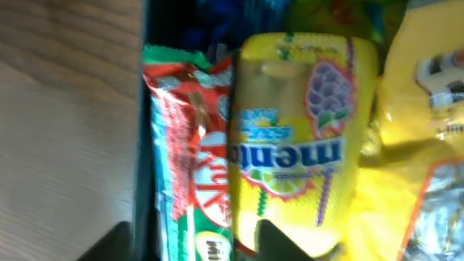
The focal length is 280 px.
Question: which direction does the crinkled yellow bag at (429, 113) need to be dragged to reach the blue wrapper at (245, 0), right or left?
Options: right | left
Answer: left

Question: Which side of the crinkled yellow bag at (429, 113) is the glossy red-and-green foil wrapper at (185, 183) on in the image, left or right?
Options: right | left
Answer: left

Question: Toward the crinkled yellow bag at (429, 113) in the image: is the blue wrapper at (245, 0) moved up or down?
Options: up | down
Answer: down

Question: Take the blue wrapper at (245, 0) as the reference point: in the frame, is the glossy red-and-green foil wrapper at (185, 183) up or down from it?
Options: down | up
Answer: down

